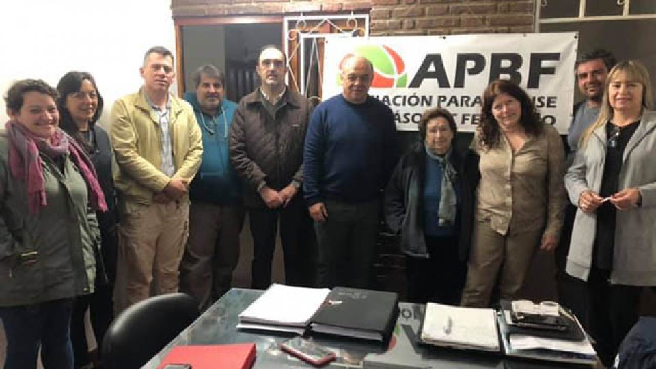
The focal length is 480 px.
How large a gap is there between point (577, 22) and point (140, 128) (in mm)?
2630

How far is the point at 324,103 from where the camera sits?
2727 mm

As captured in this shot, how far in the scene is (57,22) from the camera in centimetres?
244

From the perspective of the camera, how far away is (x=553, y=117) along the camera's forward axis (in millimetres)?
2752

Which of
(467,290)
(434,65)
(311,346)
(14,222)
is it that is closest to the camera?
(311,346)

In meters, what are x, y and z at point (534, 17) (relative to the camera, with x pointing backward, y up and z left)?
(-2.85, 1.00, -1.24)

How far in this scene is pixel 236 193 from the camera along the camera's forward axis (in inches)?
113

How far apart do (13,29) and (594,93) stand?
2.87 m

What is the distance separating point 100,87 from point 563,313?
2600 millimetres

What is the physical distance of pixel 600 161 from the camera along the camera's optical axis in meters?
2.10

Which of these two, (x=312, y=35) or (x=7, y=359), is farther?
(x=312, y=35)

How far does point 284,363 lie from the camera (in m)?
1.24

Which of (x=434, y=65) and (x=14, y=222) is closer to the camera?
(x=14, y=222)

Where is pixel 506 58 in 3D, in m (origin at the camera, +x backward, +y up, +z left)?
(-2.79, 0.74, -1.04)

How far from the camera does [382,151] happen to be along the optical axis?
2689 mm

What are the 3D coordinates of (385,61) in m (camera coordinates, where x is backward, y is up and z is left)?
(-2.95, 0.76, -0.35)

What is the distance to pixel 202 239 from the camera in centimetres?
288

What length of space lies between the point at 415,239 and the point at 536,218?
1.95 ft

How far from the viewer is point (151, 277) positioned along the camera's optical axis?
265 cm

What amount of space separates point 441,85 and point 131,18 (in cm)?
200

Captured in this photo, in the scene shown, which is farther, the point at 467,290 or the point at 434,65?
the point at 434,65

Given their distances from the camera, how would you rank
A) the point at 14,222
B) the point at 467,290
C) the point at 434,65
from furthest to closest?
the point at 434,65 > the point at 467,290 > the point at 14,222

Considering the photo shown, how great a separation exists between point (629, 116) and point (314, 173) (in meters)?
1.54
